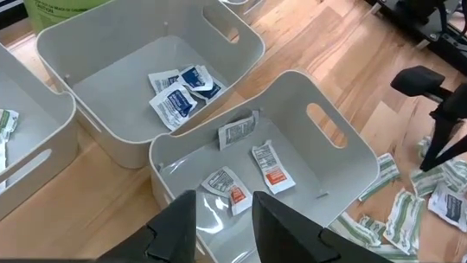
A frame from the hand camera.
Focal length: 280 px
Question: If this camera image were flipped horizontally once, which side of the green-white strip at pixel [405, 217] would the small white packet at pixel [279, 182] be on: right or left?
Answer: right

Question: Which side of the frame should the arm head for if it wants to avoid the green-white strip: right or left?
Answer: left

